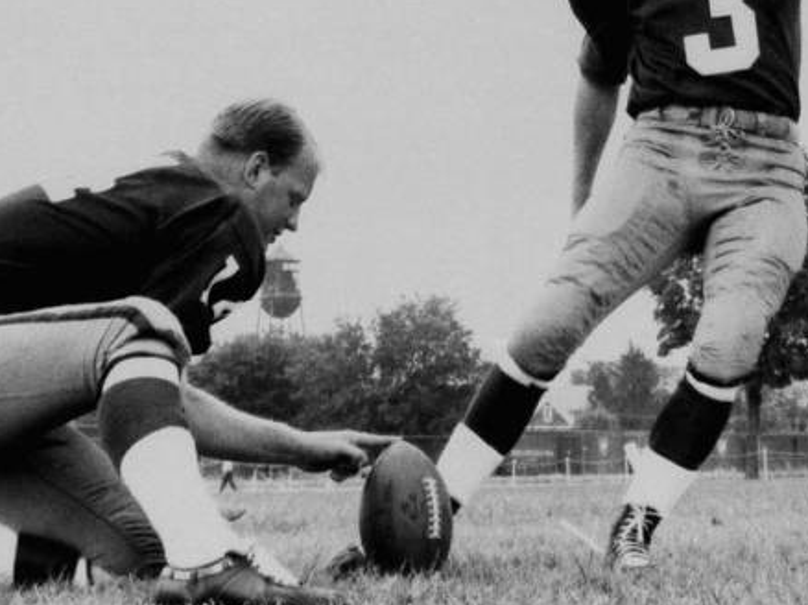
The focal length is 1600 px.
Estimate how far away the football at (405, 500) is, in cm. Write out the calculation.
Endpoints: (405, 441), (405, 575)
Physical size ≈ 40.8 cm
Size in pixels = 575 − 441 = 134 px
Distance = focal length × physical size ÷ size in pixels = 1600 × 40.8 ÷ 134 = 487.2 cm
